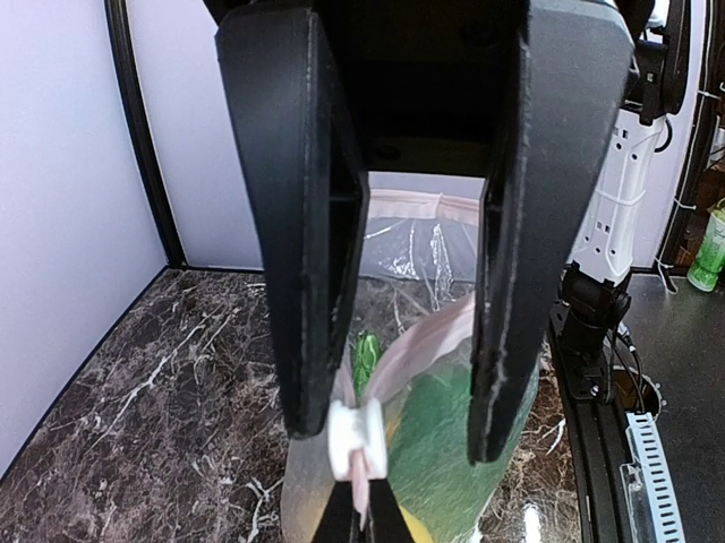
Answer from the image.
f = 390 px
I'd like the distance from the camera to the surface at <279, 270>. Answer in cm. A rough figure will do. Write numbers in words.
six centimetres
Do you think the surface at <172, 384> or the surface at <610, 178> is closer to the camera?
the surface at <610, 178>
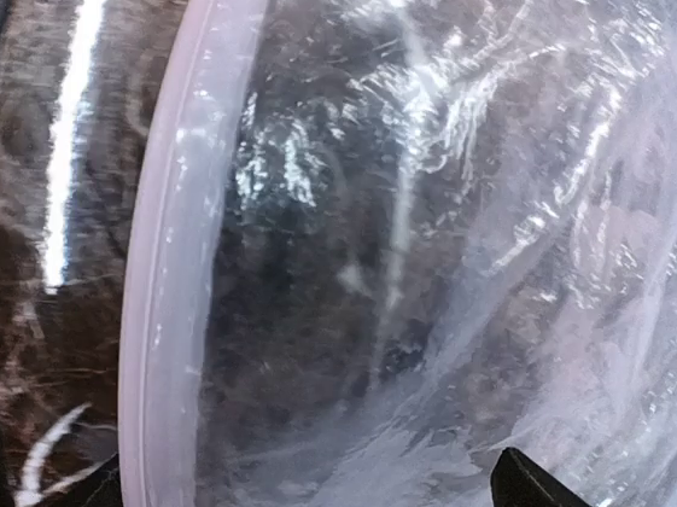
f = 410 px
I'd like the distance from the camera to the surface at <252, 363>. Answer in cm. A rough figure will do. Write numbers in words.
eleven centimetres
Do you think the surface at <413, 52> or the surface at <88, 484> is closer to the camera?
the surface at <88, 484>
